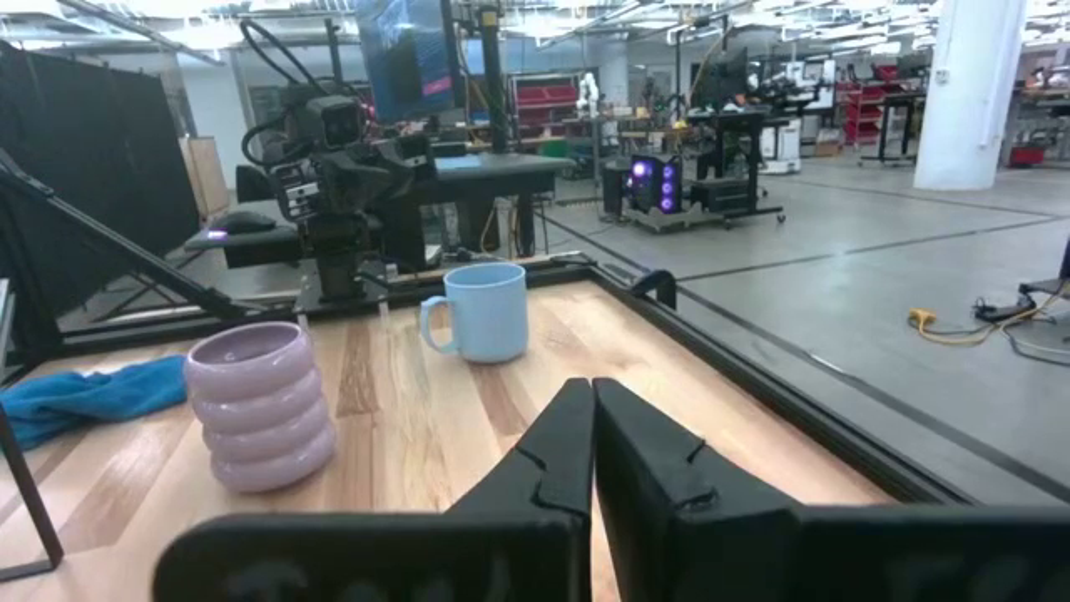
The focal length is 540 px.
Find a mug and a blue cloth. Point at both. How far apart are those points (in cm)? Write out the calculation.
Mug: at (485, 298), depth ≈ 54.4 cm
Blue cloth: at (57, 402), depth ≈ 48.1 cm
Difference across the image ≈ 39.1 cm
Depth difference = 54.4 - 48.1 = 6.3 cm
Straight-line distance = sqrt(difference across the image^2 + depth difference^2) = sqrt(39.1^2 + 6.3^2) = 39.6 cm
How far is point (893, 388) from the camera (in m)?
2.28
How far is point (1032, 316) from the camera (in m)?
2.87
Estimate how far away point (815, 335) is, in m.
2.82
